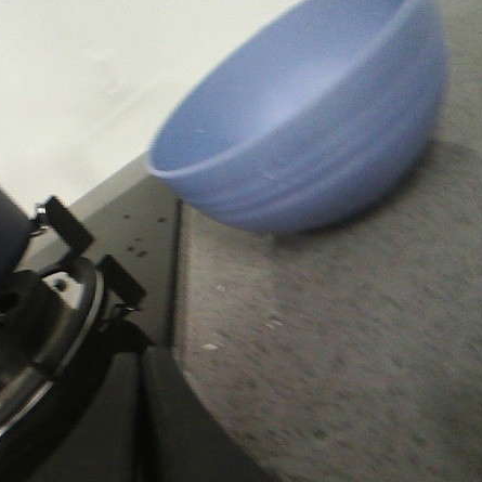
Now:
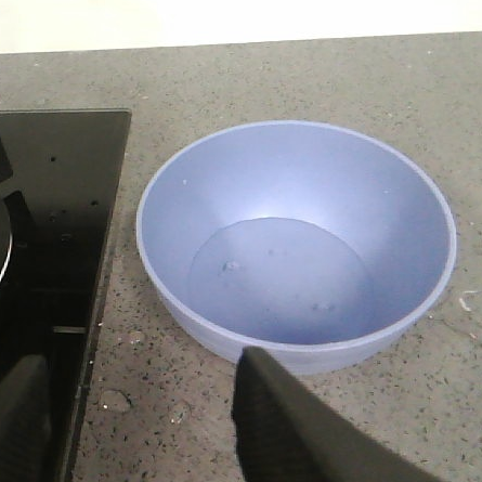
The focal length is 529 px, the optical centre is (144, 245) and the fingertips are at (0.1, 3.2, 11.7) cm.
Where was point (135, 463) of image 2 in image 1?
[241, 377]
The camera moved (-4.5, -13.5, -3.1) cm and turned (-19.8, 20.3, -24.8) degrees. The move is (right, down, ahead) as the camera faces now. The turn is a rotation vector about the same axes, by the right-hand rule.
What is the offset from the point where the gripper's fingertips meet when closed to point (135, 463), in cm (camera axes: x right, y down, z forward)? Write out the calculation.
Same point in image 1: (241, 377)
Lens distortion: small
Without the rotation = (241, 377) rotated by (19.8, -20.3, 24.8) degrees = (31, 183)
Parallax in y = 183 - 463 = -280 px
Pixels from centre = 183 - 245 = -62 px
Depth = (focal length * move down - pixels from centre * move ahead) / parallax = (529 * (-13.5) - (-62) * (-3.1)) / (-280) = (-7141.5 - 192.2) / (-280) = -7333.7 / (-280) = 26.2 cm
Right of the camera = (x - centre x) * depth / focal length = (135 - 144) * 26.2 / 529 = -0.4 cm
Down from the camera = (y - centre y) * depth / focal length = (463 - 245) * 26.2 / 529 = 10.8 cm
From the fingertips = (right, down, depth) - fingertips = (-0.4, 10.8, 26.2) - (0.1, 3.2, 11.7) = (-0.5, 7.6, 14.5) cm
If I closed now, would that point be between the fingertips? no
